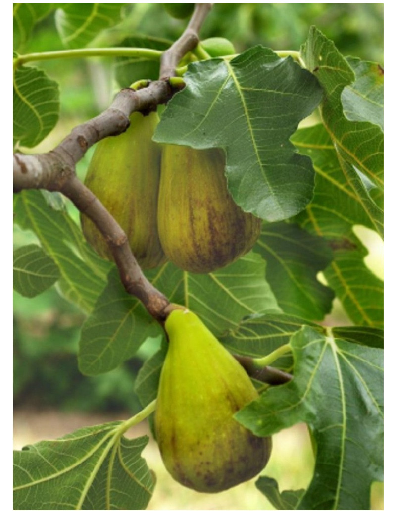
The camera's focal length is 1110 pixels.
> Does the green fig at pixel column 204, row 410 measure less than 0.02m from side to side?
No
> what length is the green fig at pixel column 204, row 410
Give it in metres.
0.078
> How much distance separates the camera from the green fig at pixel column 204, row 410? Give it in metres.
0.463
